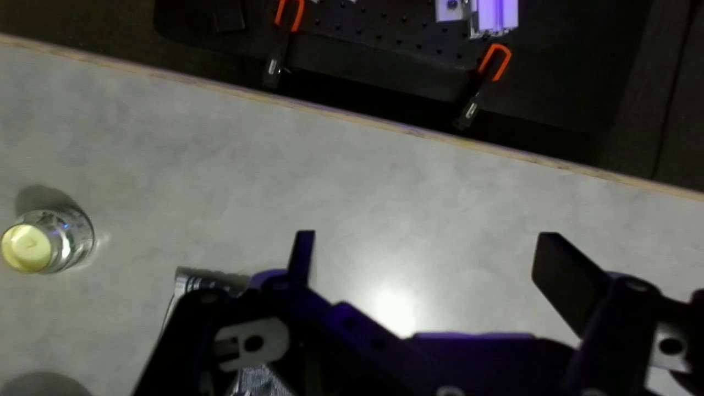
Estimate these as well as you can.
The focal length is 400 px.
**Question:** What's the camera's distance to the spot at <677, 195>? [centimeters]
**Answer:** 52 cm

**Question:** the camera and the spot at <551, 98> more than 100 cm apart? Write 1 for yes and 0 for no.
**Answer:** 0

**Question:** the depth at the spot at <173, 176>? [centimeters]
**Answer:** 50 cm

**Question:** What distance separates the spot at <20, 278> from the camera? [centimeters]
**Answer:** 52 cm

